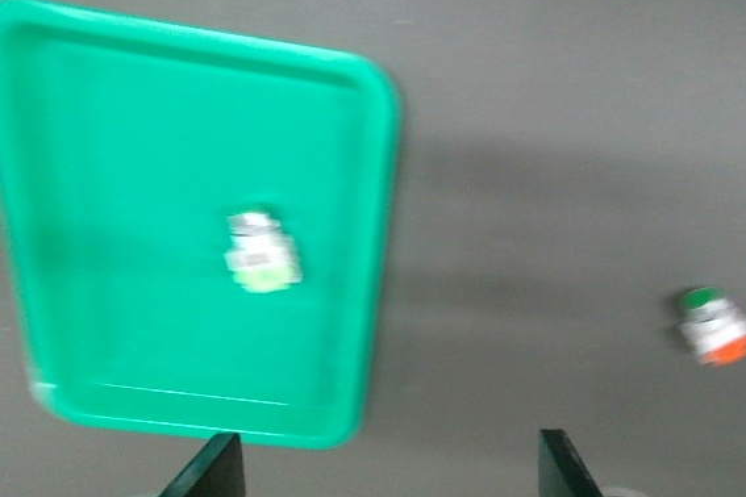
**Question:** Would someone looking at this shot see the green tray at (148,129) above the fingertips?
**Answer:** Yes.

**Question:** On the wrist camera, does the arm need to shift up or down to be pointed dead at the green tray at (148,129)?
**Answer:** up

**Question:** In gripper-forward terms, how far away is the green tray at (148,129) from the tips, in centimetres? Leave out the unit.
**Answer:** 21.3

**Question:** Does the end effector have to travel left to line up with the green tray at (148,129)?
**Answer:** Yes.

